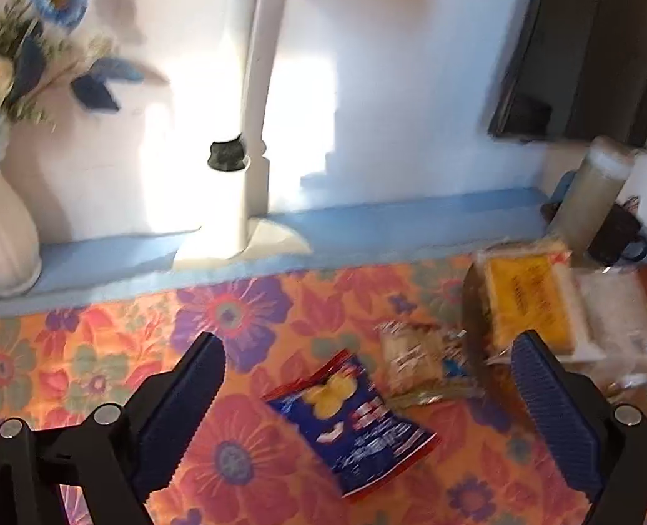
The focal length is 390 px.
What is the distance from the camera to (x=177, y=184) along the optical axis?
0.41m

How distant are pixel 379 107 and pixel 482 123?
18.5 cm

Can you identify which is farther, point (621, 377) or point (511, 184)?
point (511, 184)

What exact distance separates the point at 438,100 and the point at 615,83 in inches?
11.77

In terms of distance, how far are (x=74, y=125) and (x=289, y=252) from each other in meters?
0.27

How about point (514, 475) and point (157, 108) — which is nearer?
point (514, 475)

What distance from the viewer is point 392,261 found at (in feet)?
1.43

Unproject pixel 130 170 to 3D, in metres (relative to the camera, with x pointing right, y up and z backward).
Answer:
(-0.212, 0.095, -0.374)

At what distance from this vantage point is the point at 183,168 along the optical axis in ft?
1.31

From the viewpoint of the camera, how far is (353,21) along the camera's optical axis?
1.149 ft

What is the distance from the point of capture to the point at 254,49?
0.34 m

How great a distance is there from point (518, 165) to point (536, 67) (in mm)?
283

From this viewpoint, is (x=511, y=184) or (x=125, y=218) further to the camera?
(x=511, y=184)

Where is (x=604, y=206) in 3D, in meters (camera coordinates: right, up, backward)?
(0.366, 0.068, -0.407)

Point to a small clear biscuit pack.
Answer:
[415, 356]

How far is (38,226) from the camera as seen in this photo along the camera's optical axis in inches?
14.33

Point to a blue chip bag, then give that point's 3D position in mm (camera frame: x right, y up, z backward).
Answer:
[350,422], at (17, -115, -261)

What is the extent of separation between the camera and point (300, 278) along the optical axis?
37.5cm

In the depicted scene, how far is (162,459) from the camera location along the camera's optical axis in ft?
0.24
